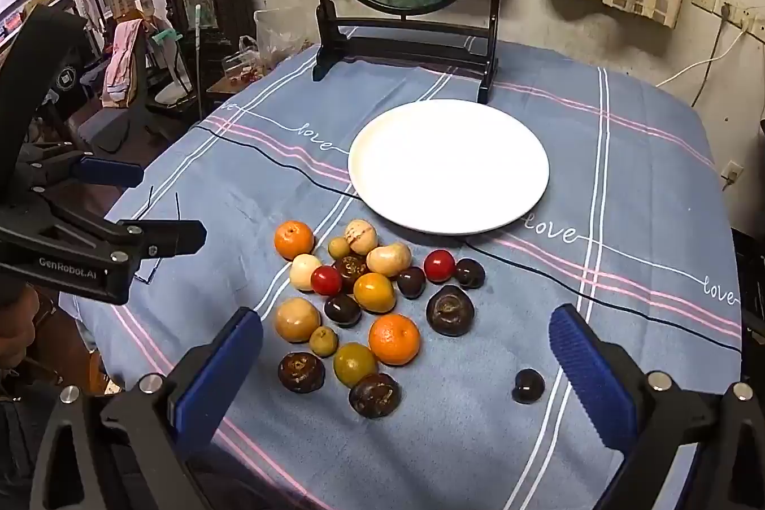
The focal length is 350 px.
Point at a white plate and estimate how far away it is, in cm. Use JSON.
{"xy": [447, 168], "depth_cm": 45.9}
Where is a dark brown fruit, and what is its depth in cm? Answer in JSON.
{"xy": [303, 372], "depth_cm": 27.3}
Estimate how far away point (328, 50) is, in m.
0.668
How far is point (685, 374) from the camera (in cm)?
24.1
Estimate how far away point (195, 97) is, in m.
1.754
